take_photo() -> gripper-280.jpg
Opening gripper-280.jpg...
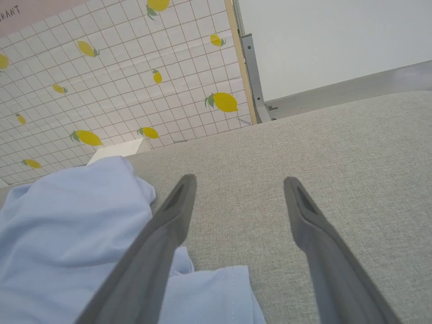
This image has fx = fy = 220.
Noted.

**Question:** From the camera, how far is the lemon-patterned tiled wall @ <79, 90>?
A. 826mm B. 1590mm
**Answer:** A

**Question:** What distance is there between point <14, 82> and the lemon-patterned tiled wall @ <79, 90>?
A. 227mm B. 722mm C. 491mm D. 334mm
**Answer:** A

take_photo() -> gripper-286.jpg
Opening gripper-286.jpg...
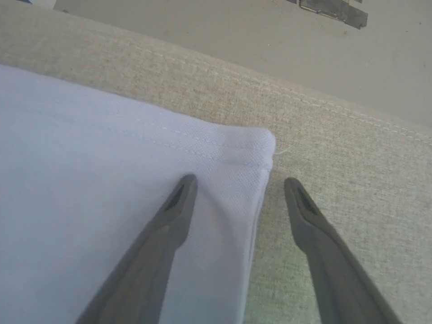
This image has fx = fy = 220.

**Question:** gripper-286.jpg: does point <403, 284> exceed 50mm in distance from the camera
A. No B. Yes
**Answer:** B

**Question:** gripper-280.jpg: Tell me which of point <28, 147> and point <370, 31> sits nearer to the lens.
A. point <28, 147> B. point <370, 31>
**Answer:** B

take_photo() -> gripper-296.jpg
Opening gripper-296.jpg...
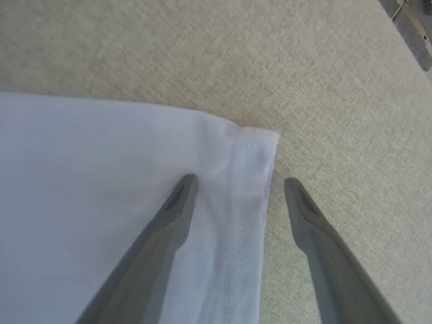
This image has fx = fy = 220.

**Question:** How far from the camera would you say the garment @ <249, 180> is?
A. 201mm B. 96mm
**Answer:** B

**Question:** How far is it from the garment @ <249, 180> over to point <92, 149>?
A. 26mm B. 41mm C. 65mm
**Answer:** C

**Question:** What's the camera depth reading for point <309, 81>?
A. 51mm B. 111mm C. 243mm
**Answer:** B

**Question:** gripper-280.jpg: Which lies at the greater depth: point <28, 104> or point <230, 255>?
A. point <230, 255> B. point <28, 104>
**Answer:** B

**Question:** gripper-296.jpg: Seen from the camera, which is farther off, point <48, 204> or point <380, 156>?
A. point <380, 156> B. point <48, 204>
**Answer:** A

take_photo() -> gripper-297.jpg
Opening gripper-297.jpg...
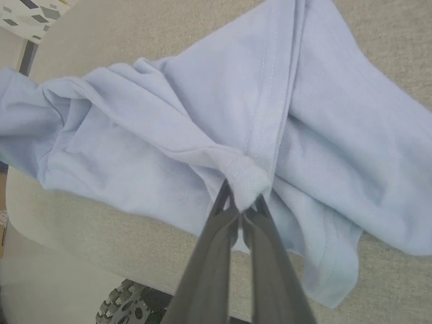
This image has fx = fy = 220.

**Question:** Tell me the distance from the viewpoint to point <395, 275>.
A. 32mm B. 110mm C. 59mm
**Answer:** B

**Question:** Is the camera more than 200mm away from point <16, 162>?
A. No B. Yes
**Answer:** B

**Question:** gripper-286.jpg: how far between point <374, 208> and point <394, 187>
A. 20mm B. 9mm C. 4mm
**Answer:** A

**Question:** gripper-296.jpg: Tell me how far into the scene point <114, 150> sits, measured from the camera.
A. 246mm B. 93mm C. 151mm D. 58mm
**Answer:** B

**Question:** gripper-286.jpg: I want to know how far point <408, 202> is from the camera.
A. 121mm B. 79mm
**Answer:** A

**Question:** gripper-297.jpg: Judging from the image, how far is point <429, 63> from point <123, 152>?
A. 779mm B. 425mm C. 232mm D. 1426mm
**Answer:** C

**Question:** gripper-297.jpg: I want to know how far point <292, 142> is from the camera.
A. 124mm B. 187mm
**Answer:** A

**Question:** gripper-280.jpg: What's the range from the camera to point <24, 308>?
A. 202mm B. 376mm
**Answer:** A

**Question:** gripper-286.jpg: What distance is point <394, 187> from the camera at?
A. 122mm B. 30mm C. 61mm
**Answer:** A

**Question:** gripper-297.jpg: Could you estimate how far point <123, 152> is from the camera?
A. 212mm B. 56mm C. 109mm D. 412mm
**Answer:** A

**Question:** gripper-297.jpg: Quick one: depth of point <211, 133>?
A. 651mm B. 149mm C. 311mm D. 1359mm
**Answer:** B

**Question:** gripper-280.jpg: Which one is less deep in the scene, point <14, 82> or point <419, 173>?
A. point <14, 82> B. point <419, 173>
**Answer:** B

